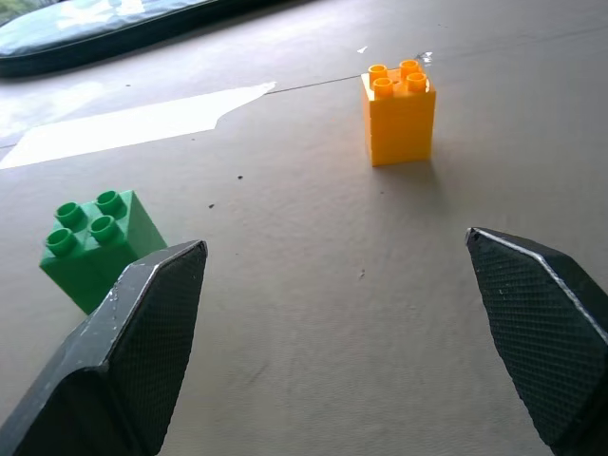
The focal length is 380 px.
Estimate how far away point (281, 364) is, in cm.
13.9
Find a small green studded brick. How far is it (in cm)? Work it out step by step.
Position in the image: (98, 237)
Opposite edges: (53, 279), (139, 202)
Size in the image = √((139 − 53)² + (279 − 202)²) = 115 px
True size ≈ 4.8 cm
Depth = focal length × true size / size in the image = 380 × 4.8 / 115 = 15.9 cm
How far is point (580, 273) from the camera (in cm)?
7.0
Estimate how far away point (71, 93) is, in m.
0.398
